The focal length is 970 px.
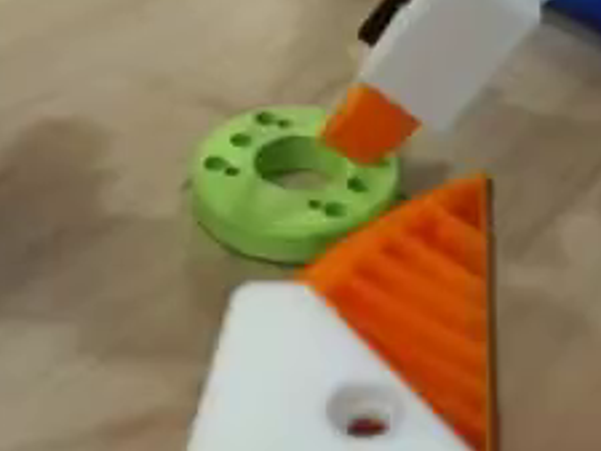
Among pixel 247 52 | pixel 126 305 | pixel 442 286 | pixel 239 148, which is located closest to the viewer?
pixel 442 286

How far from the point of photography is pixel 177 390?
0.359 meters

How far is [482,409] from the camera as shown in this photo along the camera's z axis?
0.141m

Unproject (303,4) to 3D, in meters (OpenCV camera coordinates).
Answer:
(0.002, -0.130, 0.573)

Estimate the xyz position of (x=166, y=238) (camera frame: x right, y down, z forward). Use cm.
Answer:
(-5.3, 0.5, 41.9)

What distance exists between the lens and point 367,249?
0.545ft

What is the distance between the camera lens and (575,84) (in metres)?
0.519

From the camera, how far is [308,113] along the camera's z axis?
17.89 inches

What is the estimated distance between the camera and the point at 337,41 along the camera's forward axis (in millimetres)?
543

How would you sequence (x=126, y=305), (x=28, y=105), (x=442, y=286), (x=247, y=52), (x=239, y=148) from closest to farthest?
(x=442, y=286)
(x=126, y=305)
(x=239, y=148)
(x=28, y=105)
(x=247, y=52)

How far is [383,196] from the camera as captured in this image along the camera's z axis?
410 millimetres

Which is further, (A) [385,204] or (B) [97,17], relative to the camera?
(B) [97,17]

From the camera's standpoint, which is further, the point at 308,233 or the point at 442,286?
the point at 308,233

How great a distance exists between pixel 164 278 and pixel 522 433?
153mm

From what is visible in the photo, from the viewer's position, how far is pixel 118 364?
0.369m

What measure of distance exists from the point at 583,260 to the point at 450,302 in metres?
0.272

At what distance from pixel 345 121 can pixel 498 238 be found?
0.322 feet

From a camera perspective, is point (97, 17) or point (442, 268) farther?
point (97, 17)

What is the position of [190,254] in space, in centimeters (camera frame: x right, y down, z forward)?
(-4.3, 1.2, 41.1)

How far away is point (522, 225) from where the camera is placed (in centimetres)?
42.8

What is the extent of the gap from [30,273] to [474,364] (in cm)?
28.5

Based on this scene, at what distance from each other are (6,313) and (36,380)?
0.035m

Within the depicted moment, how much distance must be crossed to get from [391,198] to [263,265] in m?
0.061
